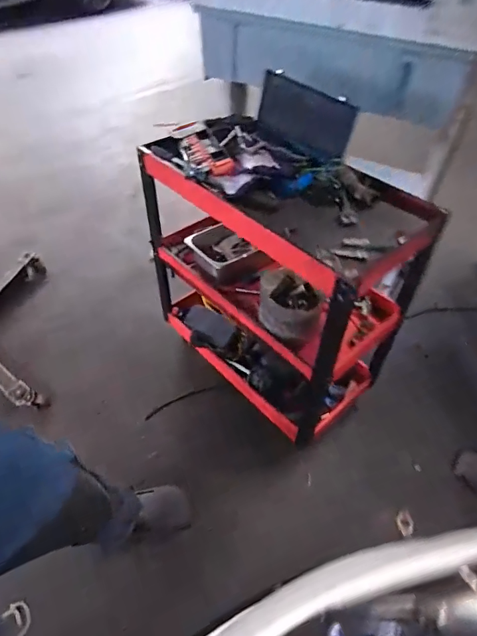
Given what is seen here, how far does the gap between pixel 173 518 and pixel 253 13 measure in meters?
1.369

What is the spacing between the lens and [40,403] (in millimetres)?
1359

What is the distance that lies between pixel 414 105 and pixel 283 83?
1.256 ft

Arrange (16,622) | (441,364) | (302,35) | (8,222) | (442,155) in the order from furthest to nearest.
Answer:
(8,222) → (441,364) → (442,155) → (302,35) → (16,622)

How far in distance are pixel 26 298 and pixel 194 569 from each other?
1193 millimetres

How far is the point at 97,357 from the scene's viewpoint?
1512 millimetres

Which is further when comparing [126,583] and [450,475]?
[450,475]

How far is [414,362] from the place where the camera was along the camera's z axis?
5.310ft

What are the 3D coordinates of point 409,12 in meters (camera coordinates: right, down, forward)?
(0.401, -0.716, 0.980)

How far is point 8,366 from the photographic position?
4.679ft

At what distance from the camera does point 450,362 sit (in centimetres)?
161.3

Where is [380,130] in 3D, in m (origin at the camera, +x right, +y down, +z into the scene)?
(0.381, -0.504, 1.123)

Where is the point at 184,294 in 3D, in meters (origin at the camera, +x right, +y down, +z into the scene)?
(-0.196, -0.085, 1.510)

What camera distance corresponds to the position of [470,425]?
148.1cm

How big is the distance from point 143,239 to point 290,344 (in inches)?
49.35

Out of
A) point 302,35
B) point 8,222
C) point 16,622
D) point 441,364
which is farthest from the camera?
point 8,222

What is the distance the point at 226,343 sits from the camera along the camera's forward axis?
1.376m

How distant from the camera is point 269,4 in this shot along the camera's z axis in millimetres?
1106

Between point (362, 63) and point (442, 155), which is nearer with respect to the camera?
point (362, 63)

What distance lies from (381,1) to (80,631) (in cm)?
172.6

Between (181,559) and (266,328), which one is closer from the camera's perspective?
(266,328)

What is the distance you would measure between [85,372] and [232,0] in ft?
4.011

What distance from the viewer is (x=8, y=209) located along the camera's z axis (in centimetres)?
189.1
